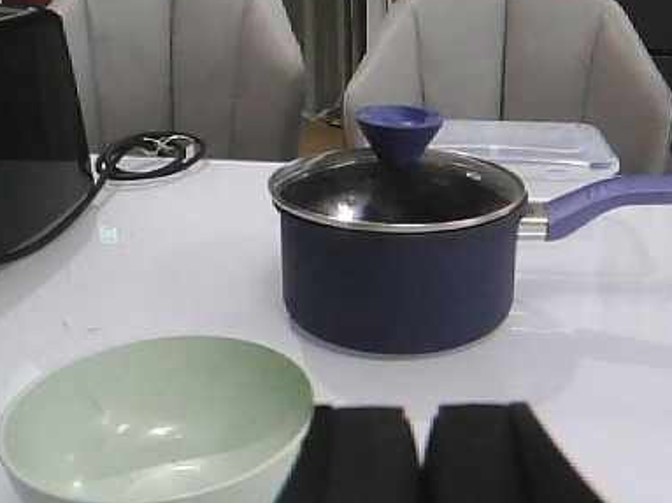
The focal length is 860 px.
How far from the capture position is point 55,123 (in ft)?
2.492

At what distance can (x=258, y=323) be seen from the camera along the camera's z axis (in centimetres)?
59.3

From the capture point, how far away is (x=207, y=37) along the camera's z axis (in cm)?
164.9

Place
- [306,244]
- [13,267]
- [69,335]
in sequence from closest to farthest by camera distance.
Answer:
[306,244], [69,335], [13,267]

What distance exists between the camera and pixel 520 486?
0.096m

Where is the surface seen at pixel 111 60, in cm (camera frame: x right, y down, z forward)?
(-42.2, -36.1, 167.2)

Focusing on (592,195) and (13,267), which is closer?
(592,195)

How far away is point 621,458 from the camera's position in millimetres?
442

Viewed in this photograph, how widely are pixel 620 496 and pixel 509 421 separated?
13.46 inches

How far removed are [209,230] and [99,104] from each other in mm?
1034

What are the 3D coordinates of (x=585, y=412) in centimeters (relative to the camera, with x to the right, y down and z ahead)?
(14.1, 9.1, 48.2)

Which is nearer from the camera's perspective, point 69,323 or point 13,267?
point 69,323

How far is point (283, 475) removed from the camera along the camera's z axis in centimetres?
38.0

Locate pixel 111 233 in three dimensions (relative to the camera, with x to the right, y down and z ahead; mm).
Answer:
(-188, -15, 746)

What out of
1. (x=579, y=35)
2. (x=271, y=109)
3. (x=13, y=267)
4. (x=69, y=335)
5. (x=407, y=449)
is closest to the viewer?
(x=407, y=449)

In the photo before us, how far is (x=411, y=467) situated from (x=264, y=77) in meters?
1.537

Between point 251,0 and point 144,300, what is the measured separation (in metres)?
1.116

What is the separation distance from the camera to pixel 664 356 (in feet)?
1.766

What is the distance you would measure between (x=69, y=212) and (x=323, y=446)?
2.354 feet

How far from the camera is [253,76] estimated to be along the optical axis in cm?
160.6

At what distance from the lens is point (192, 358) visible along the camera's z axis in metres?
0.461

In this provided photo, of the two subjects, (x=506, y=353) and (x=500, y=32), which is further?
(x=500, y=32)

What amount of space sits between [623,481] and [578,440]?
3.8 cm
